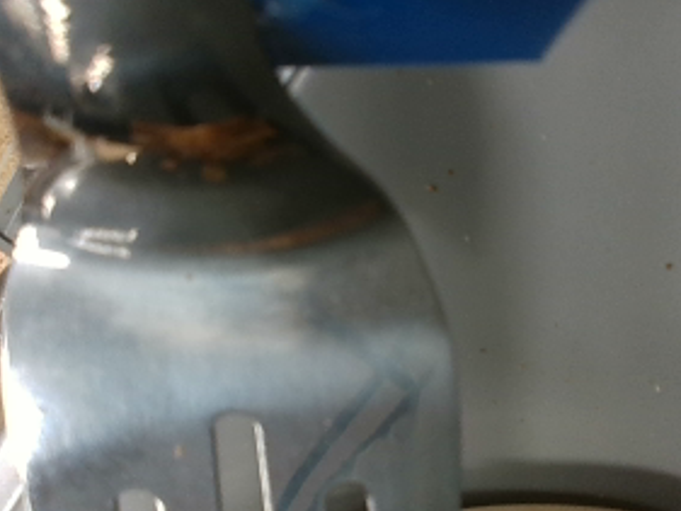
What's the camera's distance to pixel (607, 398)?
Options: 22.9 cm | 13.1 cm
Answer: 13.1 cm
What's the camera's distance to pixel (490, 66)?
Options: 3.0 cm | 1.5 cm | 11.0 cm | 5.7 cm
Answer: 11.0 cm
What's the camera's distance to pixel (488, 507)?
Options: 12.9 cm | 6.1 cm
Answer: 12.9 cm
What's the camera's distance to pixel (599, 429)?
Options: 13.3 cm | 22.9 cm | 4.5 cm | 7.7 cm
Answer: 13.3 cm
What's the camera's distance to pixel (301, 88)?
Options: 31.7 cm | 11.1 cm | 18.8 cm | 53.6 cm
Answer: 11.1 cm
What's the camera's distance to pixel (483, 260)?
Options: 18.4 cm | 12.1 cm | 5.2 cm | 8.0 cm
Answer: 12.1 cm
